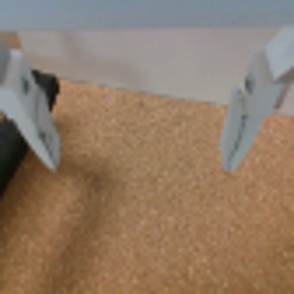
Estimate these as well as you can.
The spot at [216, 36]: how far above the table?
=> 10.4cm.
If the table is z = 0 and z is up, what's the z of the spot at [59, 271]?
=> 0.0cm.
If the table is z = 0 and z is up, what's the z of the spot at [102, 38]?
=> 7.8cm.
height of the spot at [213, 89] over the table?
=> 2.4cm.
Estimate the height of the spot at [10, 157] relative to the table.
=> 7.1cm.
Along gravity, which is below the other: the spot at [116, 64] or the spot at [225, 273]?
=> The spot at [225, 273].
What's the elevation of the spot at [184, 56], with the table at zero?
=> 6.8cm.
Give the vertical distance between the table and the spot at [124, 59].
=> 5.1cm.
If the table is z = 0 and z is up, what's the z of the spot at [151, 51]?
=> 7.0cm.
